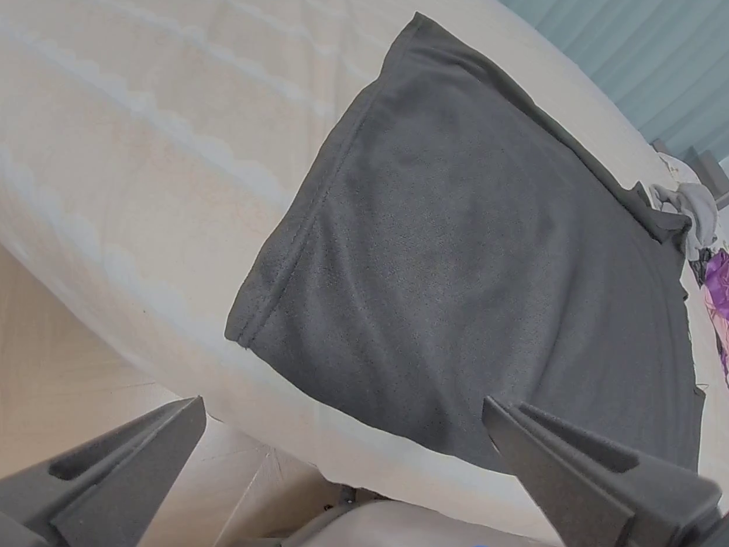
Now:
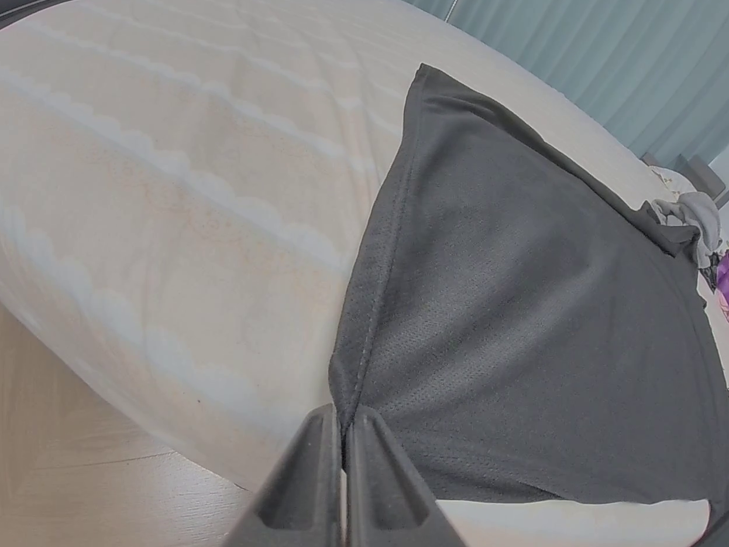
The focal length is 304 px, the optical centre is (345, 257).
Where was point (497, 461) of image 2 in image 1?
[406, 398]
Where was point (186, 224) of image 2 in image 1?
[146, 157]
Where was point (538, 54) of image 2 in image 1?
[558, 21]
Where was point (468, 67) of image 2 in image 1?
[473, 24]
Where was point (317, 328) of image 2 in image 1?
[249, 253]
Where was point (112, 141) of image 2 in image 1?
[90, 83]
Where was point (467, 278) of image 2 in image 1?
[406, 223]
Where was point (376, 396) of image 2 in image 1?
[286, 320]
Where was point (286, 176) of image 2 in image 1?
[245, 117]
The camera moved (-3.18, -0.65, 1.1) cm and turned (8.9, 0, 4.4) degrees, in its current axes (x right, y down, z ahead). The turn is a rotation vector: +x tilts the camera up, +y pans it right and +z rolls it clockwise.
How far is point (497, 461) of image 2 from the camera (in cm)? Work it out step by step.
In image 1: (406, 398)
Lens distortion: too large to triangulate
Depth by eye ≈ 10.7 cm
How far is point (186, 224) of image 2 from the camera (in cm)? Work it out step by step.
In image 1: (146, 157)
Lens distortion: too large to triangulate
Depth by eye ≈ 13.0 cm
